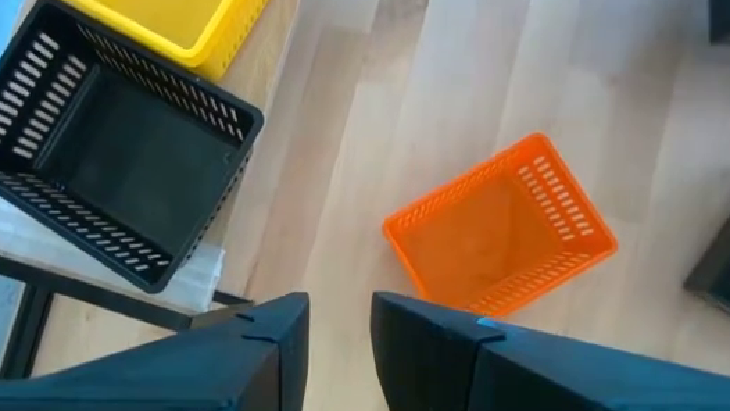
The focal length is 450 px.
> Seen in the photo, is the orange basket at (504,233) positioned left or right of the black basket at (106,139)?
Right
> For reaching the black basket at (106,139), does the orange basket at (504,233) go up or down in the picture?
Up
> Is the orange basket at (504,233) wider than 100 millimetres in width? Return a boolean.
True
